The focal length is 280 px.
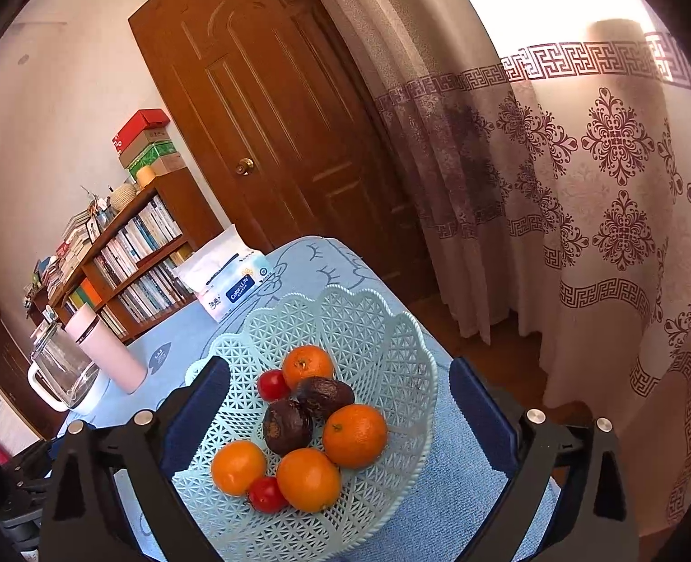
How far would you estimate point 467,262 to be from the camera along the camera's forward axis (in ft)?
2.581

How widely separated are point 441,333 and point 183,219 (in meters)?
1.154

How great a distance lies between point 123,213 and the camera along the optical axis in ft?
2.918

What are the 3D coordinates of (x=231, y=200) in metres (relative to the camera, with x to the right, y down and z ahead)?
(-0.508, -0.361, 1.134)

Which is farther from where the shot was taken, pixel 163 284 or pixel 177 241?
pixel 163 284

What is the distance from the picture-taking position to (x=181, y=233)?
1022 mm

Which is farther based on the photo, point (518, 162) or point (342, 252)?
point (518, 162)

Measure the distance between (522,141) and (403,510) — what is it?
734 mm

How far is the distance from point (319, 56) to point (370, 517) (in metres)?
1.241

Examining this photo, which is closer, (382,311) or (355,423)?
(355,423)

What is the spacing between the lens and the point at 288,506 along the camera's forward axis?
0.445 ft

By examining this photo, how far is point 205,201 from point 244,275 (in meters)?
0.915

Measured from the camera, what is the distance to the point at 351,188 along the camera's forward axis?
3.662 feet

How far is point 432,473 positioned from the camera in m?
0.126

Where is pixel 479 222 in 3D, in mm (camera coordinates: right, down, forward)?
(383, -165, 713)

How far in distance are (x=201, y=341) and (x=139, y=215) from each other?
1.011m

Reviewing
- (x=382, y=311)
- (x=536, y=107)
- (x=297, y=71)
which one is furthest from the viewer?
(x=297, y=71)

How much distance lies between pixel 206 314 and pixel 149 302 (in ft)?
3.674

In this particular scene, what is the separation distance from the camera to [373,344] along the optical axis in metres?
0.196

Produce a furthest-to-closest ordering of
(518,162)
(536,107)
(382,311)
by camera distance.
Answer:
(518,162) > (536,107) > (382,311)

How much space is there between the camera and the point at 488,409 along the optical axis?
73mm

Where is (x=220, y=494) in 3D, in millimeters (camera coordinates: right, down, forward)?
(-90, 156, 143)

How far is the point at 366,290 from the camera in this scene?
197 mm
